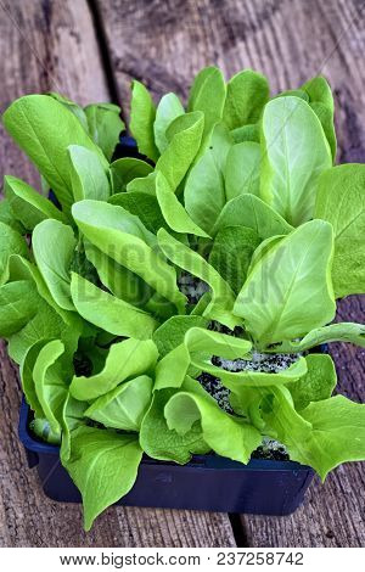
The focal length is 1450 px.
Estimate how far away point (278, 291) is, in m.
0.683
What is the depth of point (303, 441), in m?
0.681
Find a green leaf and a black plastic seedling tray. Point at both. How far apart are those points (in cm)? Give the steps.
Green leaf: pixel (292, 158), depth: about 72.5 cm
Black plastic seedling tray: pixel (187, 477), depth: about 72.4 cm
Difference in the image plane: about 16.8 cm
Depth difference = 72.5 - 72.4 = 0.1 cm
Total distance = sqrt(difference in the image plane^2 + depth difference^2) = sqrt(16.8^2 + 0.1^2) = 16.8 cm
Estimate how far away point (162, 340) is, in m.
0.693
